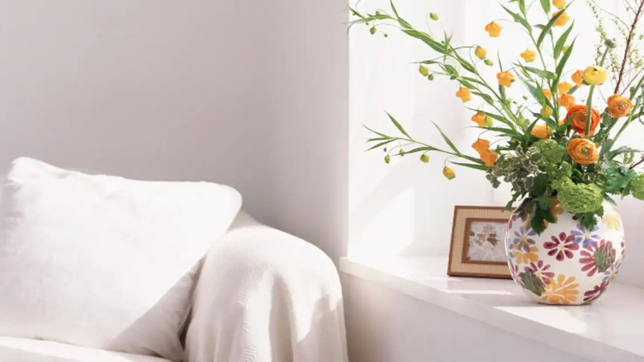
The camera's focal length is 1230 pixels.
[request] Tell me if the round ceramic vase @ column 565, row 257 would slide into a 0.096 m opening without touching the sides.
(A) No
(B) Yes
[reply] (A)
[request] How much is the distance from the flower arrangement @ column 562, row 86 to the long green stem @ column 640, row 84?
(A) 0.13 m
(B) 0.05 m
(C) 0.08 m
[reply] (A)
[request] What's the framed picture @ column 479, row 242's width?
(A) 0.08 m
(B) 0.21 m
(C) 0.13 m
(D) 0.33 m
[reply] (C)
